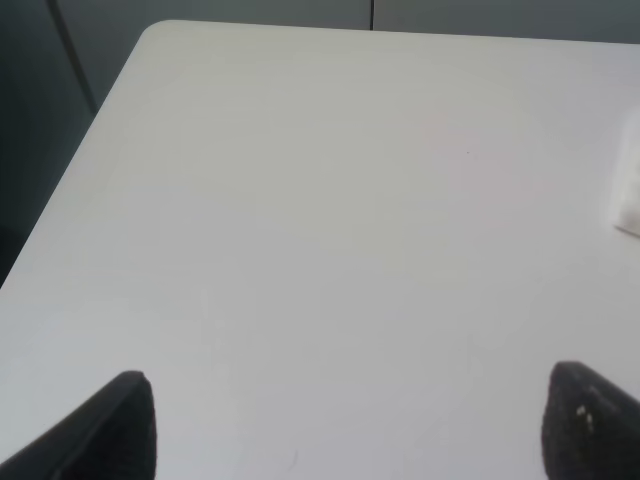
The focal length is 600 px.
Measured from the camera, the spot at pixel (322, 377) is 381 mm away.
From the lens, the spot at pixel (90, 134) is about 521 mm away.
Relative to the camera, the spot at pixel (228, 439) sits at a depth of 355 mm.
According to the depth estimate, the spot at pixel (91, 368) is 382 mm from the camera.
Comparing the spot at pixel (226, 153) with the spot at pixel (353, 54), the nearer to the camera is the spot at pixel (226, 153).
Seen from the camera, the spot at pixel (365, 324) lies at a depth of 407 mm.
